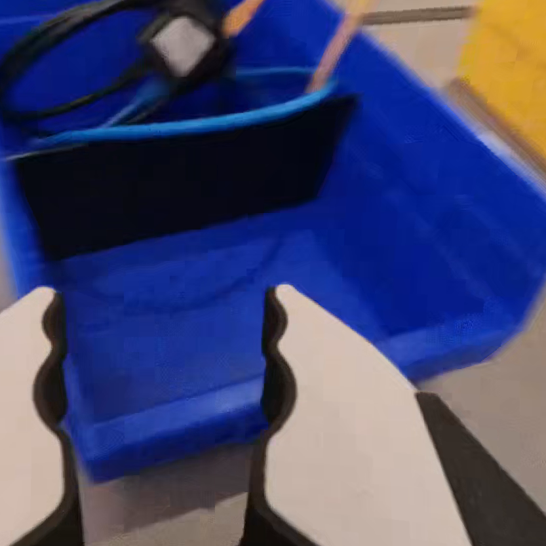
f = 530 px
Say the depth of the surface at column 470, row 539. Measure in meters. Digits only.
0.070

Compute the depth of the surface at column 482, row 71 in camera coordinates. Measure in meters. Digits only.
0.484

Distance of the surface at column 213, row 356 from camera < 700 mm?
yes

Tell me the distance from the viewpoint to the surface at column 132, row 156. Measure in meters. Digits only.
0.272

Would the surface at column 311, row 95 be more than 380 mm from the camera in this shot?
no

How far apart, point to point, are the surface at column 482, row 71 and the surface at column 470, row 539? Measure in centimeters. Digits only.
47.3

